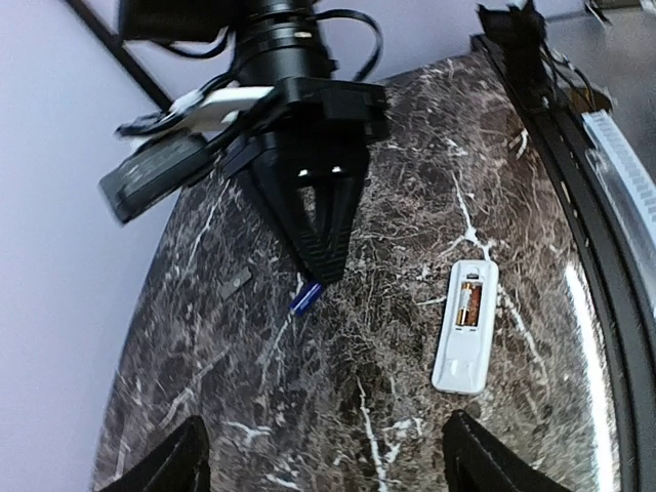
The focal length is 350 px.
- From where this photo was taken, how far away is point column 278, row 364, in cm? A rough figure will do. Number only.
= 39
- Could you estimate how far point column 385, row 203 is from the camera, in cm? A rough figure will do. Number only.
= 45
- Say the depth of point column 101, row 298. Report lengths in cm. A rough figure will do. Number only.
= 57
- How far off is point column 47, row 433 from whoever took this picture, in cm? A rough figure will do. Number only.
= 40
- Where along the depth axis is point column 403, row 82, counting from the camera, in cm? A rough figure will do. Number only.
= 60
